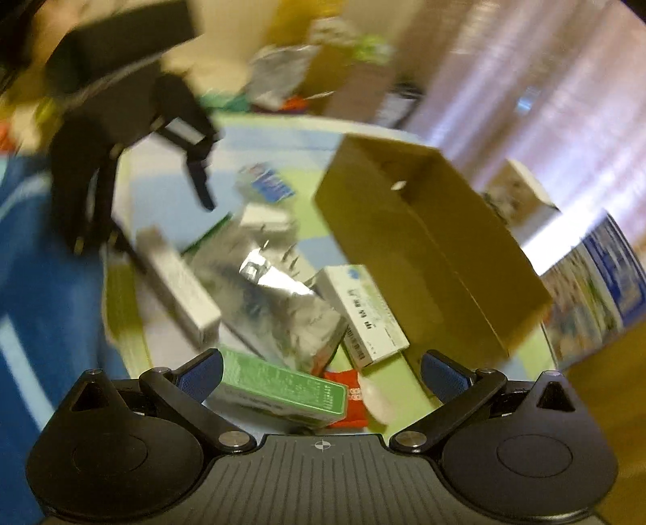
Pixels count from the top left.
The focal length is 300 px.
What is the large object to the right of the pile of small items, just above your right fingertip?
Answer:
It is an open, empty-looking brown cardboard box.
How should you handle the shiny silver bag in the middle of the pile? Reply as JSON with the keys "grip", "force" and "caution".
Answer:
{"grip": "pinch a loose fold or edge of the bag", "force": "gentle", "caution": "the bag is flexible and shiny, so it may slip, crumple or drag nearby items"}
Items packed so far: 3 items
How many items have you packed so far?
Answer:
You have packed 3 items so far.
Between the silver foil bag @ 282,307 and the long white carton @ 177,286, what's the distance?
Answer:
96 mm
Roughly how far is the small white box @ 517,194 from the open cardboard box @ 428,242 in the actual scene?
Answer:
390 mm
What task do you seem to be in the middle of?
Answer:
You seem to be sorting or packing the small items on the table, probably into a container.
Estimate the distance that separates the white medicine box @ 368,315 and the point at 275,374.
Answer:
145 mm
